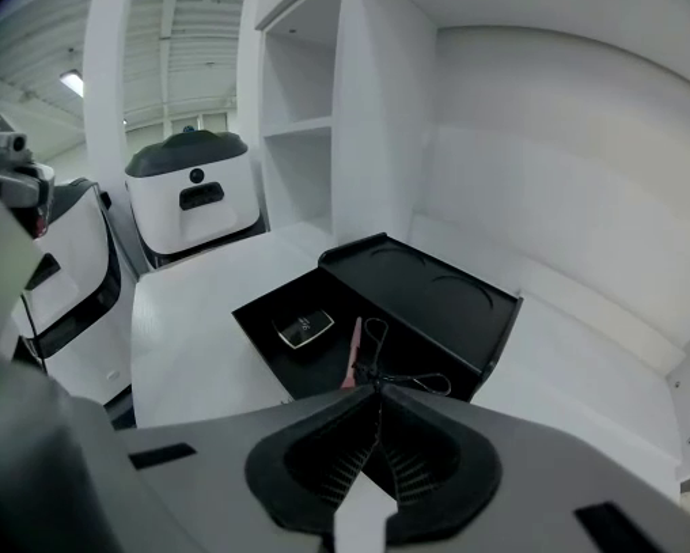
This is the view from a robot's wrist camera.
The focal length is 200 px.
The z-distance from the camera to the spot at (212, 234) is 77.2 centimeters.
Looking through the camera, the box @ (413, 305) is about 21.2 centimeters away.
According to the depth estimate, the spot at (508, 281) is 33.4 centimeters from the camera.
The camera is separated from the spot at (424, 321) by 19.2 centimeters.
